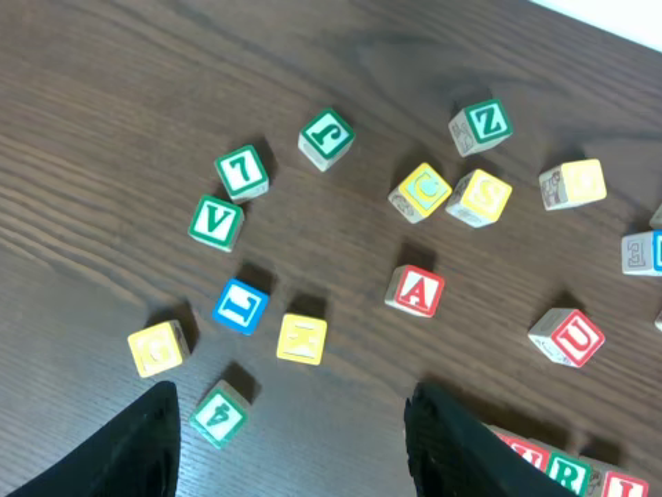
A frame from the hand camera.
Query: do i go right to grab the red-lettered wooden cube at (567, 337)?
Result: yes
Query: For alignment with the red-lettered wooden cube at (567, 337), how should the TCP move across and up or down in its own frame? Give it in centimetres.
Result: right 19.6 cm, down 12.2 cm
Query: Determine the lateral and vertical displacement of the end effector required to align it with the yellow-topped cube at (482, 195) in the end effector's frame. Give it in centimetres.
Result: right 13.8 cm, down 3.5 cm
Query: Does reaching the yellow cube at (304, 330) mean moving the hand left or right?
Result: right
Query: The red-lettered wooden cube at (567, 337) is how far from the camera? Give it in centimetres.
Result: 31.3 cm
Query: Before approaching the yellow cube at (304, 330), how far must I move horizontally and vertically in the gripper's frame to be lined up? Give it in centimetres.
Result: right 1.0 cm, down 11.3 cm
